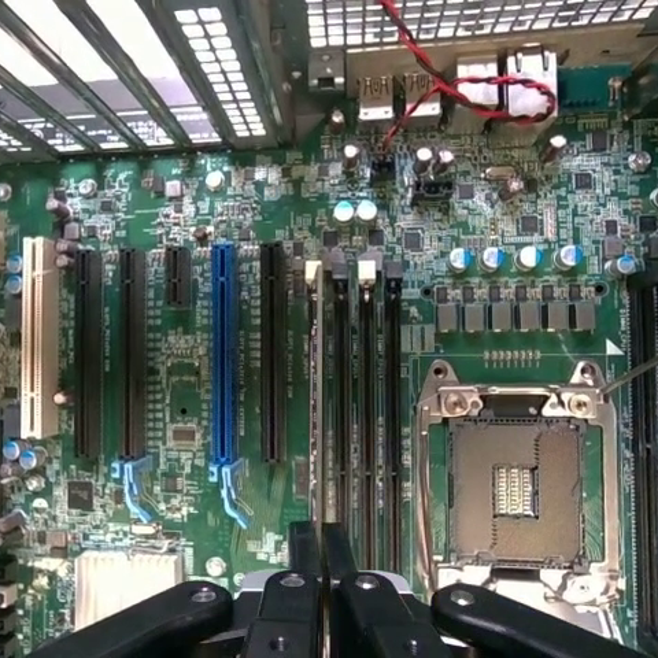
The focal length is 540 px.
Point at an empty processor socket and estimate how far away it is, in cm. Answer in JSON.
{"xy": [520, 487], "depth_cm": 21.3}
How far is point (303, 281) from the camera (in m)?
0.227
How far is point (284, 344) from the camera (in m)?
0.226
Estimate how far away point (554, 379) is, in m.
0.213
